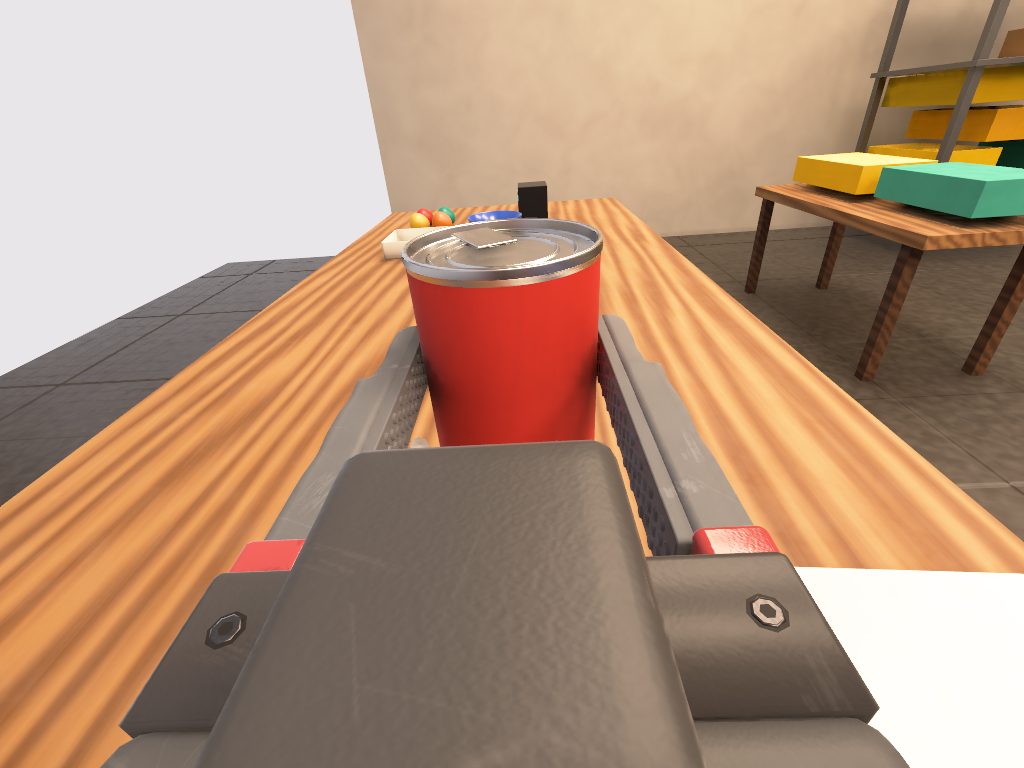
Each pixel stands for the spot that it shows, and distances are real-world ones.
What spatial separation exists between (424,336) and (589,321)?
0.050m

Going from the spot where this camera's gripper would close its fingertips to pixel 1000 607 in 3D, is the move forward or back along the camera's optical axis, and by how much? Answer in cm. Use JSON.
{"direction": "forward", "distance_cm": 15.6}

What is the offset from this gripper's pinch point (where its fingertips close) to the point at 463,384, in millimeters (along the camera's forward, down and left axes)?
(-34, 16, 14)

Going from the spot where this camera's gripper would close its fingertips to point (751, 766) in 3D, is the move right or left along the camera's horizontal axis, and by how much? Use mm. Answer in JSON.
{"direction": "right", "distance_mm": 22}

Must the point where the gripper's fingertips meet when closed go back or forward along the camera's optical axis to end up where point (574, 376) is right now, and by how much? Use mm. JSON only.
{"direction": "back", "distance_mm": 30}

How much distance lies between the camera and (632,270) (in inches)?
42.38

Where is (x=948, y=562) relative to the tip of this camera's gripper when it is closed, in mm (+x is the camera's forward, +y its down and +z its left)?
(195, 160, -353)

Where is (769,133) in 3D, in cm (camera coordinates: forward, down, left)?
(386.7, -215.3, -221.3)

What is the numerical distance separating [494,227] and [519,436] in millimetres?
78

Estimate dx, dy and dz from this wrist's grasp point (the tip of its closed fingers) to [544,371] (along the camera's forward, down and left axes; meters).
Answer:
(-0.038, 0.012, -0.010)

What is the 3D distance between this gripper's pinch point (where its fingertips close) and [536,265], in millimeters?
57

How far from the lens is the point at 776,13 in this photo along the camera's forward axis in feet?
11.348

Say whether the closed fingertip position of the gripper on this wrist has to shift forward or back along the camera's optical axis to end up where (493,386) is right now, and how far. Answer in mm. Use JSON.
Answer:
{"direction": "back", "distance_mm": 37}

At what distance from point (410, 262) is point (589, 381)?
0.217ft

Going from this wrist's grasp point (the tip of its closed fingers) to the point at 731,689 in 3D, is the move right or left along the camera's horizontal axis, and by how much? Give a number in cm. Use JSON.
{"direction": "right", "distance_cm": 2.4}

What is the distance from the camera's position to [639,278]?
1022mm

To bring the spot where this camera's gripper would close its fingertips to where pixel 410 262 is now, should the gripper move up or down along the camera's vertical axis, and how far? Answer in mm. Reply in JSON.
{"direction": "up", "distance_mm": 18}

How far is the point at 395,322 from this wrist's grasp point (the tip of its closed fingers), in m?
0.767

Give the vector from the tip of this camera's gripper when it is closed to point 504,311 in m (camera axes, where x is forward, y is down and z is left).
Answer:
(-0.049, -0.003, 0.002)

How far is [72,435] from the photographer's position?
1987 mm
